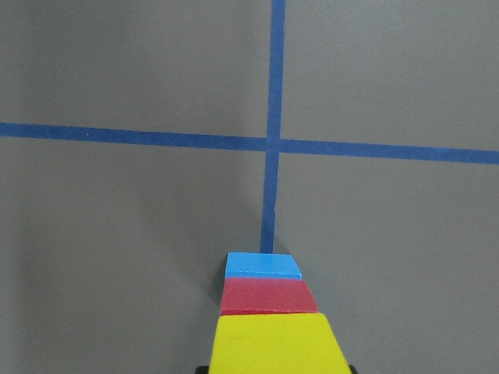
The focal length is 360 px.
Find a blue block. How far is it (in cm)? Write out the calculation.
Pixel: (262, 266)
Edges: (226, 265), (297, 266)
Size in the image = √((297 − 226)² + (266 − 265)²) = 71 px
Actual size ≈ 4.8 cm
Depth = focal length × actual size ÷ size in the image = 360 × 4.8 ÷ 71 = 24.3 cm
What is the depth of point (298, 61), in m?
0.266
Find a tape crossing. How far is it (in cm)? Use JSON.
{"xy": [274, 143], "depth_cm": 27.0}
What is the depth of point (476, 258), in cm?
28.0
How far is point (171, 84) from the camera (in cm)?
26.5
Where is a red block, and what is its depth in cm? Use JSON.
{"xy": [267, 296], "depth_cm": 20.0}
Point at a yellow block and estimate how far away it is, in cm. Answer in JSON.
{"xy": [274, 344], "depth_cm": 14.9}
